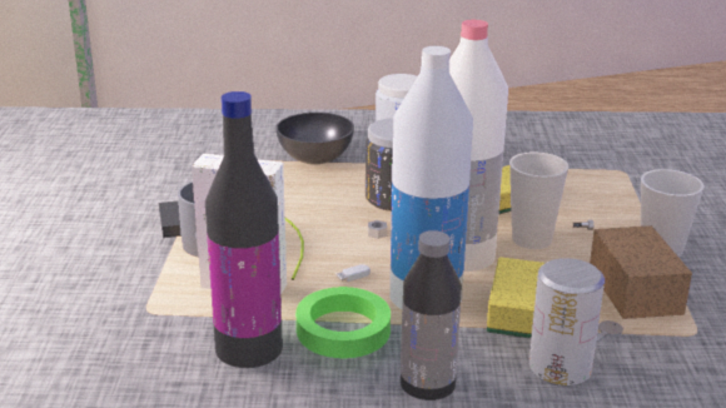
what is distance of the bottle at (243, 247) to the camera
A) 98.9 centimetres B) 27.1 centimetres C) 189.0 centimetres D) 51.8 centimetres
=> A
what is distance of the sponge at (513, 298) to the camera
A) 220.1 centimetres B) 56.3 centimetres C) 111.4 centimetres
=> C
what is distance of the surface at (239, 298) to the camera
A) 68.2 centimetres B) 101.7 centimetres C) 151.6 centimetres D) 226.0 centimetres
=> B
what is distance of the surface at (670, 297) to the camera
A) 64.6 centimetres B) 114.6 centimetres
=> B
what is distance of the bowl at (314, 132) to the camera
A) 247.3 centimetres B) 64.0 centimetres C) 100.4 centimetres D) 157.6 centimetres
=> D
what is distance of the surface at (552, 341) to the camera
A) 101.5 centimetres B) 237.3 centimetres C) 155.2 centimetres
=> A
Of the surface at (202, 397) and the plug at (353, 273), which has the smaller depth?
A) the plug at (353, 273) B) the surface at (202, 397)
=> B
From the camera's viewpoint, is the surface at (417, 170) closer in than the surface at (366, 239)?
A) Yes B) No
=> A
